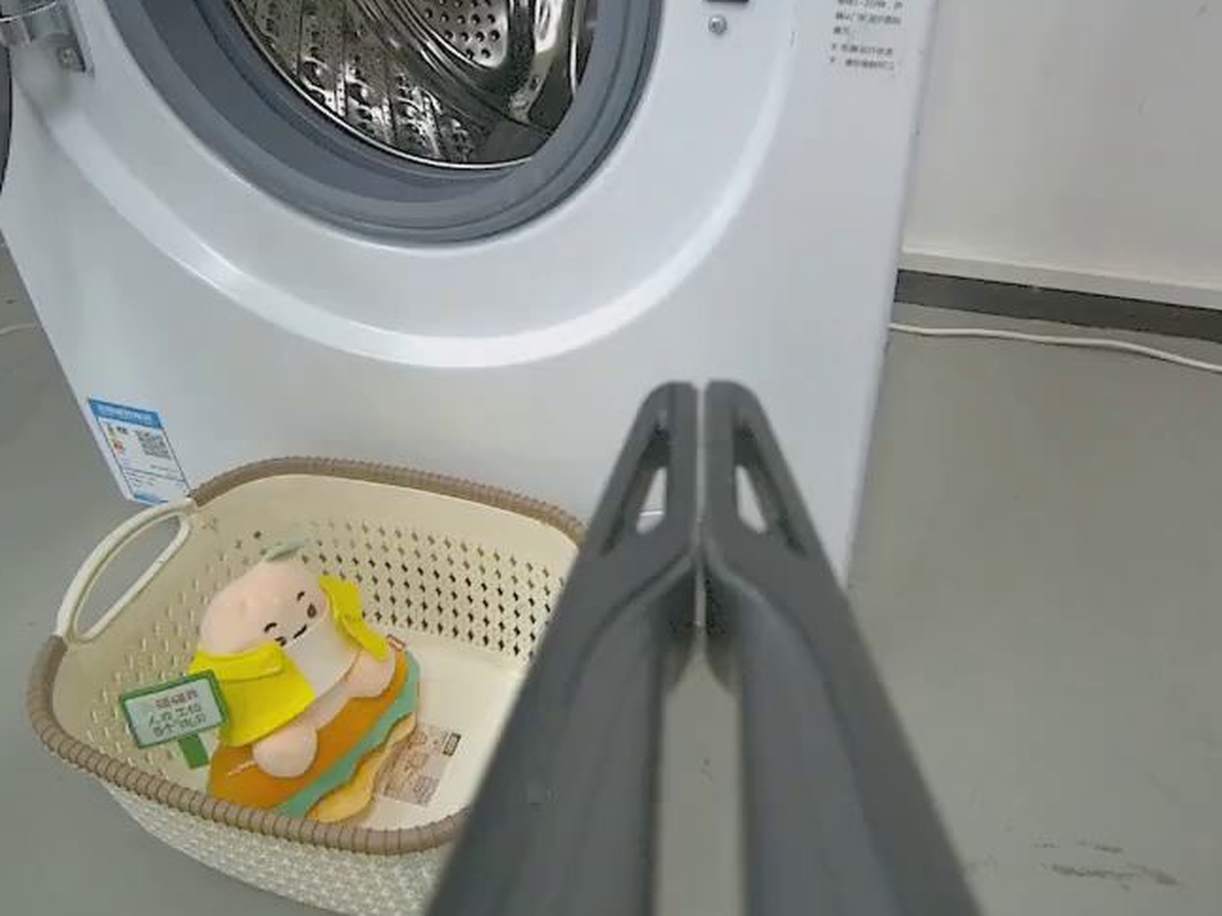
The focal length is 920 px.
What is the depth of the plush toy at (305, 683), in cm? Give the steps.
Real size ≈ 14.0 cm
Edges: (197, 655), (413, 711)
Size in pixels = sqrt((413 - 197)^2 + (711 - 655)^2) = 223 px
Depth = focal length * real size / size in pixels = 920 * 14.0 / 223 = 57.8 cm
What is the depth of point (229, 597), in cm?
54.4
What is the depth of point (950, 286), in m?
1.045
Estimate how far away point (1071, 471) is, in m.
0.854
